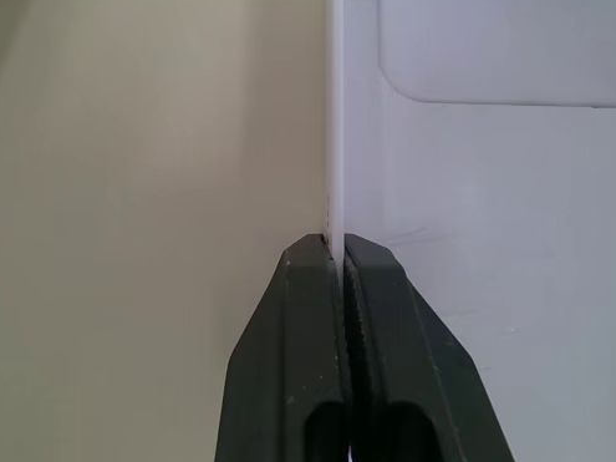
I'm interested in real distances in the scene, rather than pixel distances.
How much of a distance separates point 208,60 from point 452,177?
2.44 inches

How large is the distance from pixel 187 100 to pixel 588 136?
0.305 ft

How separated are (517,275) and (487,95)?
0.133 ft

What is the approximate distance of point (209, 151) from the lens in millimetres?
109

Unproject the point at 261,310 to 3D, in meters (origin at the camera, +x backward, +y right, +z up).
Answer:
(-0.072, -0.007, -0.011)

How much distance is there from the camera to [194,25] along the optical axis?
11.4 cm

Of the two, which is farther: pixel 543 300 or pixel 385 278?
pixel 543 300

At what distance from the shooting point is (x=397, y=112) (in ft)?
0.36

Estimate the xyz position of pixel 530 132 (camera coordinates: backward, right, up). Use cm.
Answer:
(-11.2, 5.0, 2.2)

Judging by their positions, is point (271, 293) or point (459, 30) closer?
point (271, 293)

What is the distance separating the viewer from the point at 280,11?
11.2 cm

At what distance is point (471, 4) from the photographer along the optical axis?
0.361 feet

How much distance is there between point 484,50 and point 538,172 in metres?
0.03

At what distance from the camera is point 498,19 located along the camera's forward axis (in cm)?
11.2

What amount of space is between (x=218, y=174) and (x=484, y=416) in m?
0.07

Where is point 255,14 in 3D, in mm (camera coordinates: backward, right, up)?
(-112, -12, 51)

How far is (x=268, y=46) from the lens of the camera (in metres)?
0.11

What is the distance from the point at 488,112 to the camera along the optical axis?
111mm

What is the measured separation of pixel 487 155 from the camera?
11.0 cm

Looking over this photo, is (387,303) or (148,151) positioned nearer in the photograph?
(387,303)

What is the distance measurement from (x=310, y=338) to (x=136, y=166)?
0.230 feet
